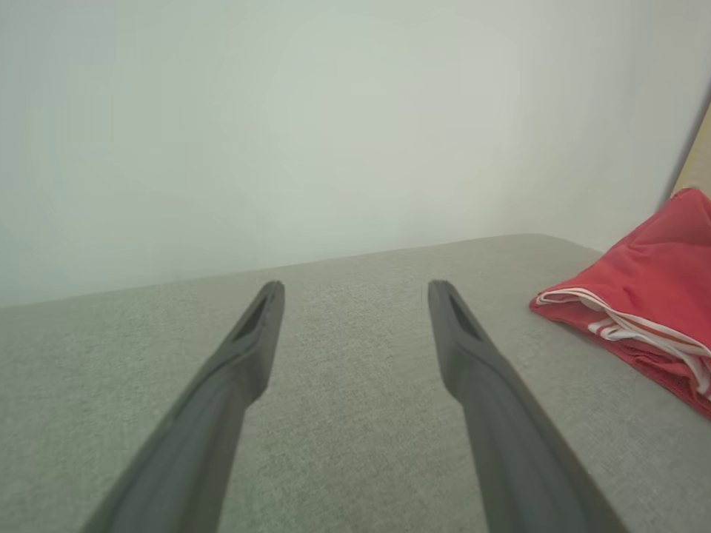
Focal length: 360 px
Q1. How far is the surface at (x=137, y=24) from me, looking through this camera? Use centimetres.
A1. 37.7

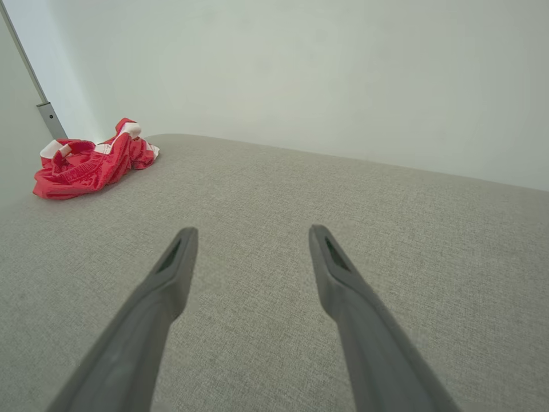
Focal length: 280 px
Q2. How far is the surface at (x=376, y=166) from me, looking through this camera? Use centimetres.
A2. 39.0

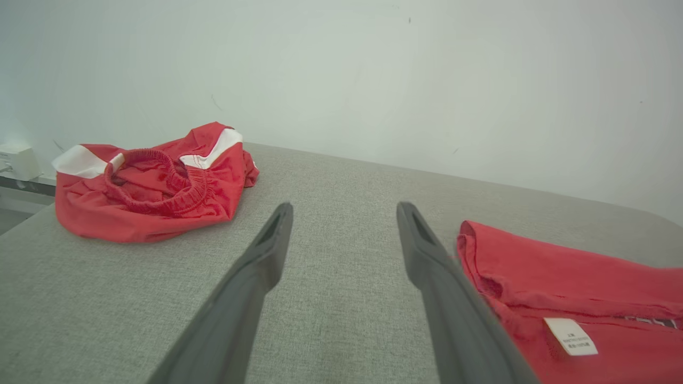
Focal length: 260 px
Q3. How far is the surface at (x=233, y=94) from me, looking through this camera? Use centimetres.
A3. 58.8

